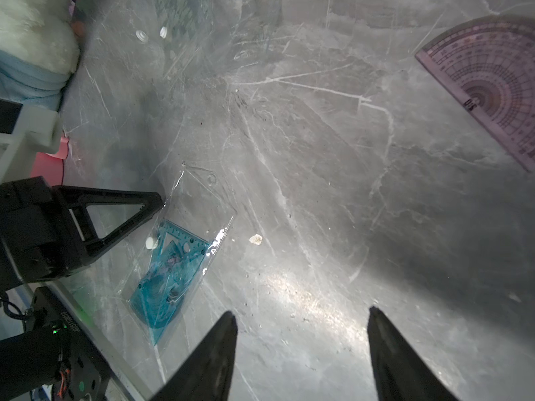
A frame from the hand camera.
Estimate the sideways and vertical offset of the half-round protractor at (510, 91) from the gripper's line of sight.
Answer: Right: 12.8 cm / up: 8.0 cm
How deep is the half-round protractor at (510, 91) relative to the fingertips, in the gripper's pointing direction?
Answer: 8.6 cm
